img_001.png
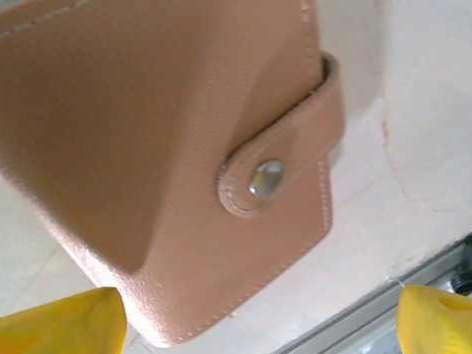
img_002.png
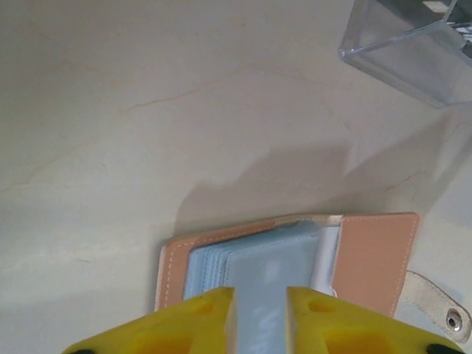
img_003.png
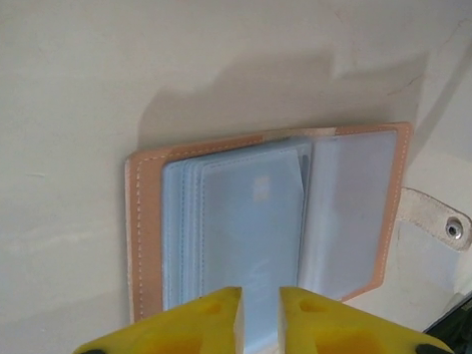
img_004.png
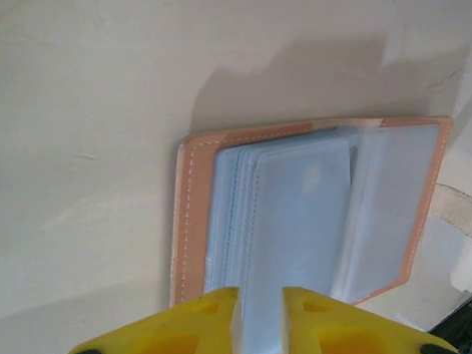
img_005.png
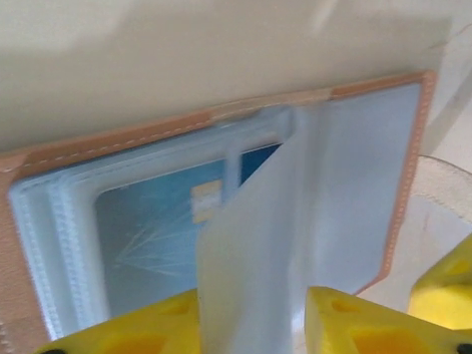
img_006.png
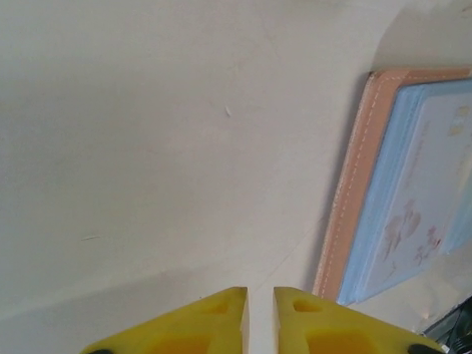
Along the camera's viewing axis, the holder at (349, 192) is 5.5 in out.
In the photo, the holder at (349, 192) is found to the right of the gripper.
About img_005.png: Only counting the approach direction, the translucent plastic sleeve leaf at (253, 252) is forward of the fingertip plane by 0.4 in.
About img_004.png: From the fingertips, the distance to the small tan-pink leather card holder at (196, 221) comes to 1.7 in.
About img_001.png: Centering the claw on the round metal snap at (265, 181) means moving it 0.0 in right and 1.0 in up.
